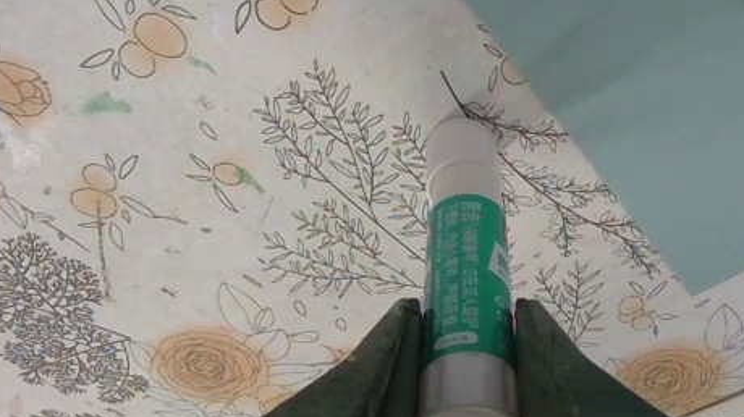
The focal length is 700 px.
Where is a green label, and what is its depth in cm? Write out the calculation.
Pixel: (468, 298)
Edge pixels: (429, 279), (508, 279)
Apparent size = 508 - 429 = 79 px
Actual size ≈ 1.7 cm
Depth = focal length · actual size / apparent size = 700 · 1.7 / 79 = 15.1 cm
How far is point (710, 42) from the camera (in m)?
0.183
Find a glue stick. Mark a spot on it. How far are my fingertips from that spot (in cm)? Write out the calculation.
Where the fingertips would meet: pixel (468, 312), depth ≈ 14.9 cm
Glue stick: pixel (468, 391), depth ≈ 12.5 cm
Ahead = object depth - fingertip depth = 12.5 - 14.9 = -2.4 cm
Right of the fingertips ≈ 0.0 cm
Down from the fingertips ≈ 1.1 cm
Straight-line distance = √(ahead² + right² + down²) = √((-2.4)² + 0.0² + 1.1²) = 2.6 cm
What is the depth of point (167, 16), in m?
0.171
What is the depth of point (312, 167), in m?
0.201
